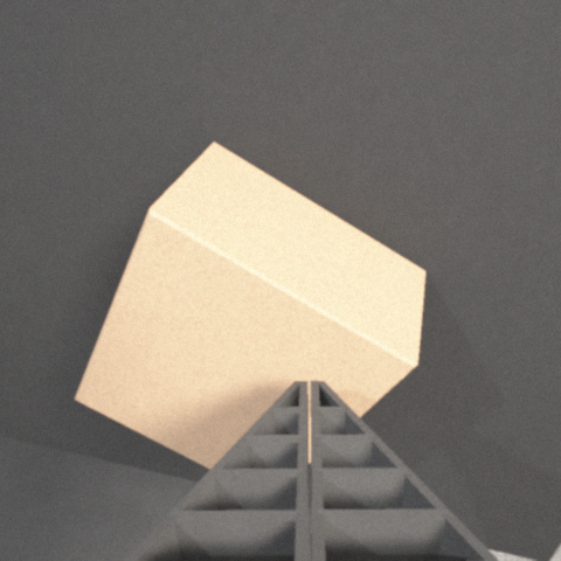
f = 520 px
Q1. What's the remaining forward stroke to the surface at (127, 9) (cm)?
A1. ~5.9cm

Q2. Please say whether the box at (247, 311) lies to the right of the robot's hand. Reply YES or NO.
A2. NO

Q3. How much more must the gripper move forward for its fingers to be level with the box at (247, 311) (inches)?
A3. ~0.5in

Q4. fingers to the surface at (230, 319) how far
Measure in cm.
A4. ~3.1cm

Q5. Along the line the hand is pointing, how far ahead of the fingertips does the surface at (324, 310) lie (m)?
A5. ~0.008m

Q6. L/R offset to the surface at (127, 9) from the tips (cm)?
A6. 5.4cm to the left

